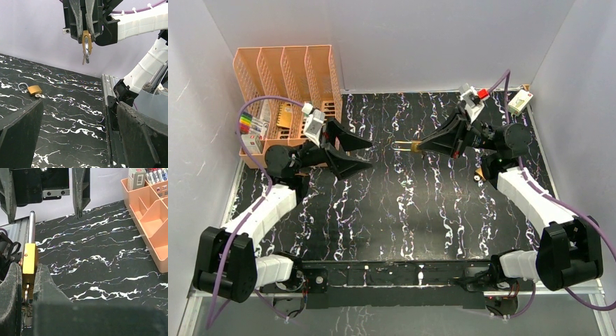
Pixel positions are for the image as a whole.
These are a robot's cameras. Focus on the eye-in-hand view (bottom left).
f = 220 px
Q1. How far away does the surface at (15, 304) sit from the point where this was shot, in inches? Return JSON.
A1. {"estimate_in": 3}

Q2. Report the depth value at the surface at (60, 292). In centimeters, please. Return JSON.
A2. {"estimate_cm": 9}

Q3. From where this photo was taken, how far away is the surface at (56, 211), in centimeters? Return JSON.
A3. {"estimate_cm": 86}

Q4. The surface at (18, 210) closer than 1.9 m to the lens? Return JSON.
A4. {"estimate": true}

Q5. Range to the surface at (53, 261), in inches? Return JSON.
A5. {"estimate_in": 26}

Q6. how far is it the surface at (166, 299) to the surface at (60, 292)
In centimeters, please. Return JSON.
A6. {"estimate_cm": 46}

